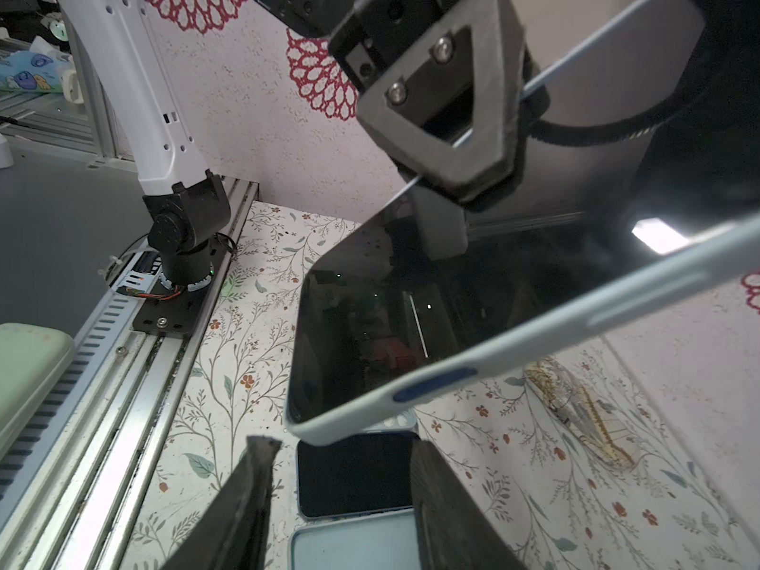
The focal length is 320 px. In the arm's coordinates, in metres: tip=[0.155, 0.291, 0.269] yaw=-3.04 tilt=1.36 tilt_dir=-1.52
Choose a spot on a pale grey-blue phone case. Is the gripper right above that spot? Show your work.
Pale grey-blue phone case: at (533, 336)
Where the gripper would land: (341, 458)
Error right in the picture: about 0.025 m
Error up in the picture: about -0.001 m
Picture right, in the arm's axes = (cos(yaw), sin(yaw)) = (cos(-3.04), sin(-3.04)) = (-0.995, -0.101)
Picture up, in the arm's axes = (-sin(yaw), cos(yaw)) = (0.101, -0.995)
Move = error right * picture right + error up * picture up = 0.025 * (-0.995, -0.101) + (-0.001) * (0.101, -0.995) = (-0.025, -0.002) m
Goal = tip + move = (0.155, 0.291) + (-0.025, -0.002) = (0.130, 0.289) m
Length of the move = sqrt((-0.025)^2 + (-0.002)^2) = 0.025 m
Lined up (within 0.02 m)? 0.025 >= 0.02, so no
